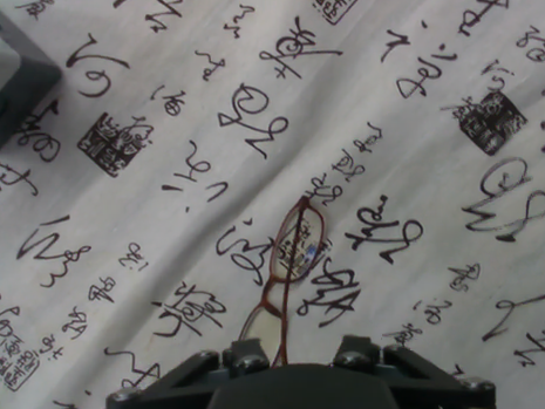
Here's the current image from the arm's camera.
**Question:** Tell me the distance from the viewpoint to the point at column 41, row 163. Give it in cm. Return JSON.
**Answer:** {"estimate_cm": 34.2}

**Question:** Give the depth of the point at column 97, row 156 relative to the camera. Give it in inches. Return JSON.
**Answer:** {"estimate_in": 13.3}

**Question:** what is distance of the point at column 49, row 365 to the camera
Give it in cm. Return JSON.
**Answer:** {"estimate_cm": 35.6}

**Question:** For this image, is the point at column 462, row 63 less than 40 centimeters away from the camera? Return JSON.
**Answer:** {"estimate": true}

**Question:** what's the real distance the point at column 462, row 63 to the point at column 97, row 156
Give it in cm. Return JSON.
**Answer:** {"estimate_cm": 22.7}

